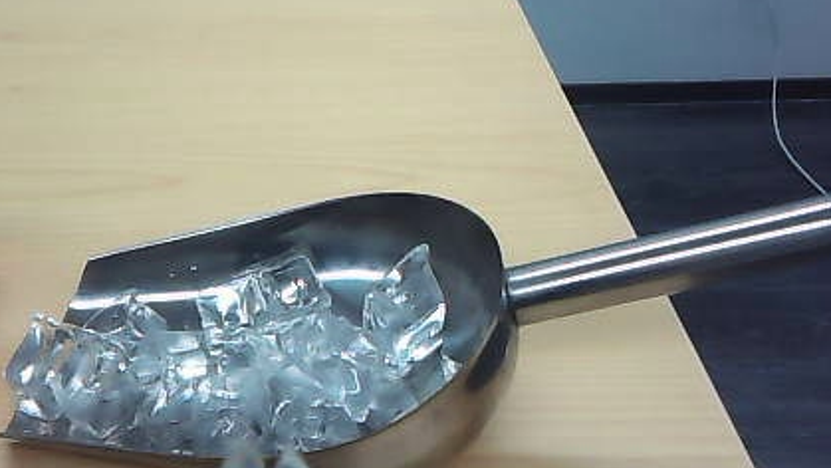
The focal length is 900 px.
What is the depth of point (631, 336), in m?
0.336
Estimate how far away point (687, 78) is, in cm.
206.8
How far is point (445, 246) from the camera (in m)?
0.315
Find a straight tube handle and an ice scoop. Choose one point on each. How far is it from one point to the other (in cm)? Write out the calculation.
Straight tube handle: pixel (679, 254), depth ~ 27.2 cm
Ice scoop: pixel (361, 334), depth ~ 30.2 cm
Offset in the image plane ~ 10.0 cm
Depth offset = 30.2 - 27.2 = 3.0 cm
Total distance = sqrt(offset in the image plane**2 + depth offset**2) = sqrt(10.0**2 + 3.0**2) = 10.4 cm
